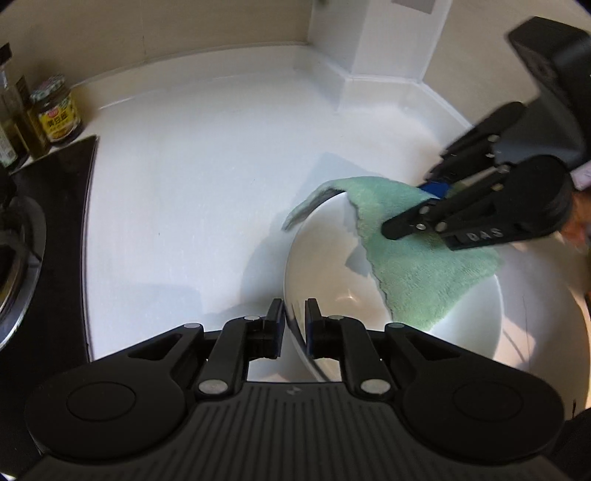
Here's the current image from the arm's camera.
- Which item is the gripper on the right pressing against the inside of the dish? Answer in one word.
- Cloth
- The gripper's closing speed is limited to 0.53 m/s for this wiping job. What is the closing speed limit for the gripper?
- 0.53 m/s
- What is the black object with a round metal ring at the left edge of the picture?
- It is part of a black stovetop with a burner.
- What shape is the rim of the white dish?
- Round
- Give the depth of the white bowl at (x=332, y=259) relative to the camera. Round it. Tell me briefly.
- I'd estimate 0.19 meters.
